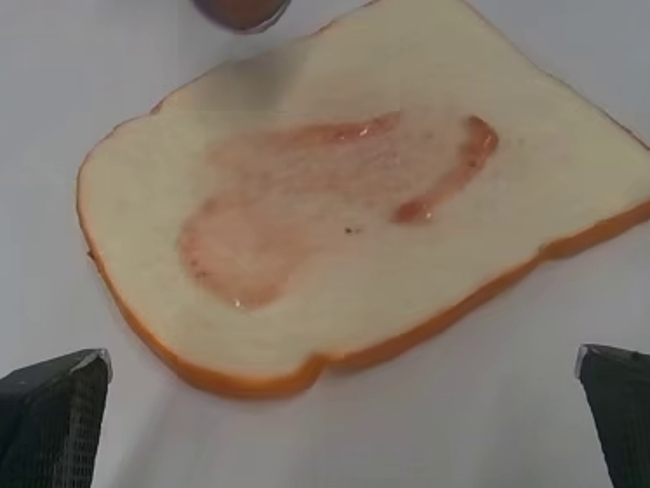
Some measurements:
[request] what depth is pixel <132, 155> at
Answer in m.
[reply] 0.196
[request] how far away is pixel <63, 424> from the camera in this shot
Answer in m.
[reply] 0.081
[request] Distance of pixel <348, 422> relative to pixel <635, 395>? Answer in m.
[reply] 0.077
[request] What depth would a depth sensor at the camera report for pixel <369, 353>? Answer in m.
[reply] 0.156
